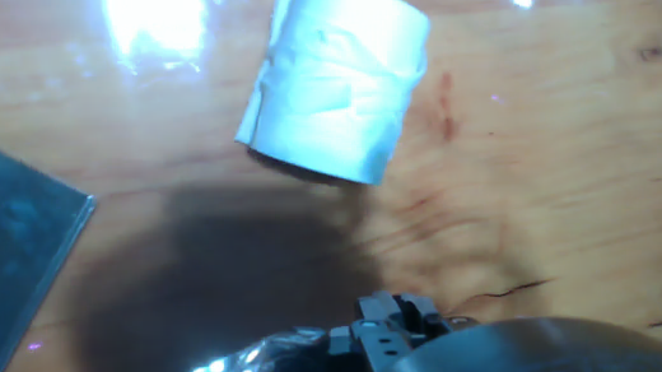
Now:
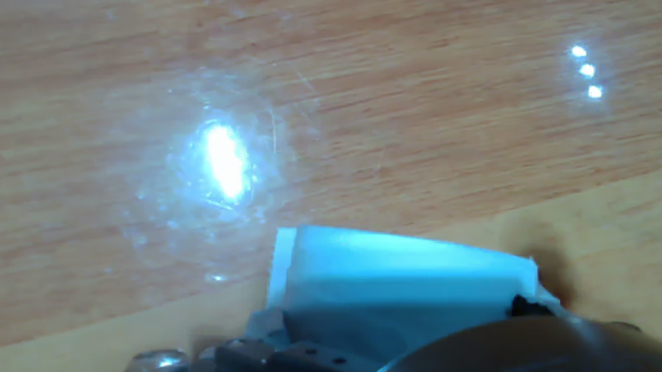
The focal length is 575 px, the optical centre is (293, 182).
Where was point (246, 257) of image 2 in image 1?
[251, 27]
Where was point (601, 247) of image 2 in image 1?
[480, 54]
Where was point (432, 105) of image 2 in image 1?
out of view
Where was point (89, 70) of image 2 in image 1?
out of view
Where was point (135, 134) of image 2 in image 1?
out of view
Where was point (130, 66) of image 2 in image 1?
out of view
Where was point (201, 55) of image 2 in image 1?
out of view
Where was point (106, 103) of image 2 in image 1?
out of view
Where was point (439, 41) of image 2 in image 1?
out of view
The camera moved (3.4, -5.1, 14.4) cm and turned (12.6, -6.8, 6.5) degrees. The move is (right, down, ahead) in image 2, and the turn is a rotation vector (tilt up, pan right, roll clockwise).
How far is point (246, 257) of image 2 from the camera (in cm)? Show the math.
Same point in image 1: (251, 27)
Lens distortion: small
With the camera's turn undone = (251, 27) rotated by (-12.6, 6.8, -6.5) degrees = (310, 159)
Parallax in y = 159 - 257 = -98 px
Pixels from centre = 159 - 182 = -23 px
Depth = (focal length * move down - pixels from centre * move ahead) / parallax = (575 * (-5.1) - (-23) * 14.4) / (-98) = (-2932.5 - (-331.2)) / (-98) = -2601.3 / (-98) = 26.5 cm
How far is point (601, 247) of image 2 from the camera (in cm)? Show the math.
Same point in image 1: (480, 54)
Lens distortion: small
With the camera's turn undone = (480, 54) rotated by (-12.6, 6.8, -6.5) degrees = (543, 155)
Parallax in y = 155 - 247 = -92 px
Pixels from centre = 155 - 182 = -27 px
Depth = (focal length * move down - pixels from centre * move ahead) / parallax = (575 * (-5.1) - (-27) * 14.4) / (-92) = (-2932.5 - (-388.8)) / (-92) = -2543.7 / (-92) = 27.6 cm
